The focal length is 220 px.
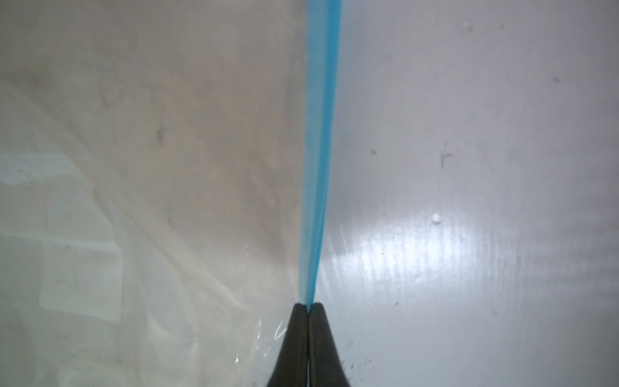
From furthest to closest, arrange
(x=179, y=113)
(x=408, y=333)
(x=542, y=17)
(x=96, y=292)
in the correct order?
(x=96, y=292)
(x=408, y=333)
(x=179, y=113)
(x=542, y=17)

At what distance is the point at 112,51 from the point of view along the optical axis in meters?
0.093

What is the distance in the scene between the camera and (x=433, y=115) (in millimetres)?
84

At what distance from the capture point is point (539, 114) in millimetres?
80

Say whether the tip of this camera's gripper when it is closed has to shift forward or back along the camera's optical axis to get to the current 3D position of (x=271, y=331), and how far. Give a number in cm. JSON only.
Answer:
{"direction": "forward", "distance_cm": 3.8}

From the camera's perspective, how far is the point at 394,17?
76 mm

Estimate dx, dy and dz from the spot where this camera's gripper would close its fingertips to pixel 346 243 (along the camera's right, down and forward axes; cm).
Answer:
(1.9, -2.7, 1.3)

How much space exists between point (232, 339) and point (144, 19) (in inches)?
6.43

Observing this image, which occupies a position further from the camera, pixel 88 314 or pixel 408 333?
pixel 88 314

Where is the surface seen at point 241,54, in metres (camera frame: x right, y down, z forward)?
(-0.027, -0.052, 0.087)

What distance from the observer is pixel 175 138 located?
0.332 feet

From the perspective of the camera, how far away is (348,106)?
0.087 metres

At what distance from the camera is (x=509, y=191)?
0.089m

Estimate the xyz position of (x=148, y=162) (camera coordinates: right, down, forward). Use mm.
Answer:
(-80, -14, 107)

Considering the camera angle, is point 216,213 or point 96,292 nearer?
point 216,213

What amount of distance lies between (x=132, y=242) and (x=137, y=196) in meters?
0.029

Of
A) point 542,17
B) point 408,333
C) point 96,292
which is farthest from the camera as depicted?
point 96,292

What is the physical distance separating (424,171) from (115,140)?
0.477 ft

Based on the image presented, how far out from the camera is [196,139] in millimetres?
100

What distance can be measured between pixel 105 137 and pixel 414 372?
0.678ft

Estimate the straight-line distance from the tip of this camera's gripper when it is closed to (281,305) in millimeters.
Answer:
36

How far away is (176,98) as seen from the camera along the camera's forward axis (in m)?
0.095

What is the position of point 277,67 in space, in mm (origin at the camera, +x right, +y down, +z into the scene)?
(-13, -47, 86)

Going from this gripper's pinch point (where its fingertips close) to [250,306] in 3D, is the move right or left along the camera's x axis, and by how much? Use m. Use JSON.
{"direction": "left", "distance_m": 0.034}

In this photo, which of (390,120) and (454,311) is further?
(454,311)

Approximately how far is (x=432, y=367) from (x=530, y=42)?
0.151m

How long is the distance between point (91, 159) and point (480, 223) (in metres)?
0.191
